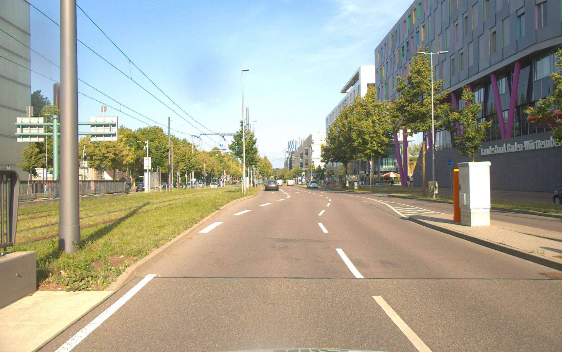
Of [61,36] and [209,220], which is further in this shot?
[209,220]

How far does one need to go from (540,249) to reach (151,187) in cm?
4681

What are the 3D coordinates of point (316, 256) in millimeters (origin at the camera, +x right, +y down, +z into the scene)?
(593, 1512, 9025)

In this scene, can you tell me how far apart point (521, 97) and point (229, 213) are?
37.1 m

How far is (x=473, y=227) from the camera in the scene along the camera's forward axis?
517 inches

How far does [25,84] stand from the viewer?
220ft

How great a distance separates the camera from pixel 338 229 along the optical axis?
13.8m

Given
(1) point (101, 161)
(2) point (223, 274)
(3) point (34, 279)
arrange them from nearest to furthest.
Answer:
(3) point (34, 279) → (2) point (223, 274) → (1) point (101, 161)

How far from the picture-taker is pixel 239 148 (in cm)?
4392

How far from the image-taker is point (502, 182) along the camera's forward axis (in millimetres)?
47624

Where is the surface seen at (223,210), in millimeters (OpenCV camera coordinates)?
(-2710, 1547, 20541)

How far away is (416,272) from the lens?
762 cm

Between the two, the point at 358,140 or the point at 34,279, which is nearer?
the point at 34,279

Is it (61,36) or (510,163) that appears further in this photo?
(510,163)

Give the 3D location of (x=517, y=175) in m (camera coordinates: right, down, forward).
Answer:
(21.89, 0.20, 44.56)

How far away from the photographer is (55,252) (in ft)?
26.6

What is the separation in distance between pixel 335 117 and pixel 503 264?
7179cm

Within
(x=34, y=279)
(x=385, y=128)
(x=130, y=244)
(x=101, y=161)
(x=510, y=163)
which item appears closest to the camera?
(x=34, y=279)

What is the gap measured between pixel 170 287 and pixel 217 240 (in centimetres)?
490

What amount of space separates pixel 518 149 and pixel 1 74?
61545 millimetres

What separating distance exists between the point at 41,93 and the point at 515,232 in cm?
8215

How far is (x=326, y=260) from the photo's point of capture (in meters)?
8.63

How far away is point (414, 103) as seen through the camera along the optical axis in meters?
39.3
